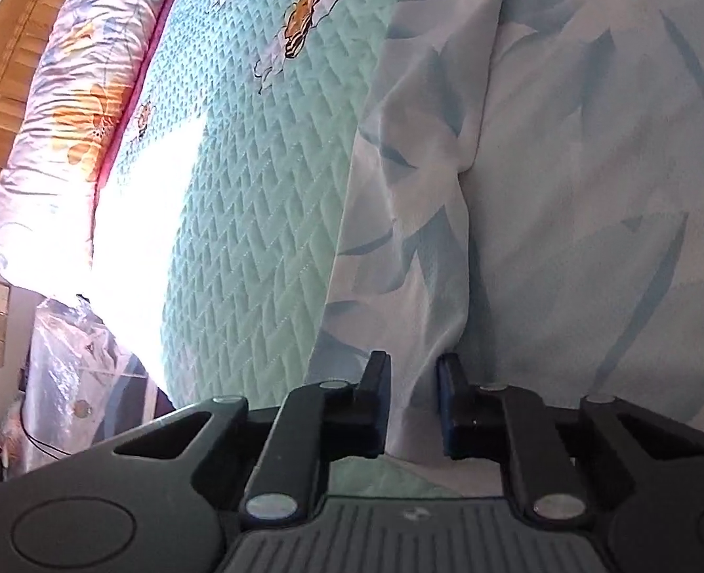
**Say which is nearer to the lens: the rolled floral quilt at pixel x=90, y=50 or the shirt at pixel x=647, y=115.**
The shirt, by the look of it.

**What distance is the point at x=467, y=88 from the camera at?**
Roughly 175 millimeters.

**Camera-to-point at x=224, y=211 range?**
386 millimeters, roughly.

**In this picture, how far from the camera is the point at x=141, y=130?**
Approximately 825 millimeters.

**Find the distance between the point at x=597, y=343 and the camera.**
125 millimeters from the camera.

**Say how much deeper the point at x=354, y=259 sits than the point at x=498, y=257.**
The point at x=354, y=259 is 57 millimeters farther back.

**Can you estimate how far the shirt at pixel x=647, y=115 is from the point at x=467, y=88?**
Straight line: 75 millimeters.

